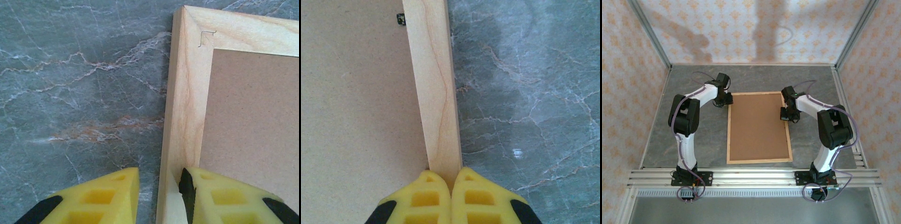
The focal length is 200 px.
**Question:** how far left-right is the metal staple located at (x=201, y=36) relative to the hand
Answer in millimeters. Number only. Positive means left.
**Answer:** -16

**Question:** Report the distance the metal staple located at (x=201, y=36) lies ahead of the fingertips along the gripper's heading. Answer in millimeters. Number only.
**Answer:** 16

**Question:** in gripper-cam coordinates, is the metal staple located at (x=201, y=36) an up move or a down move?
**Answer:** up

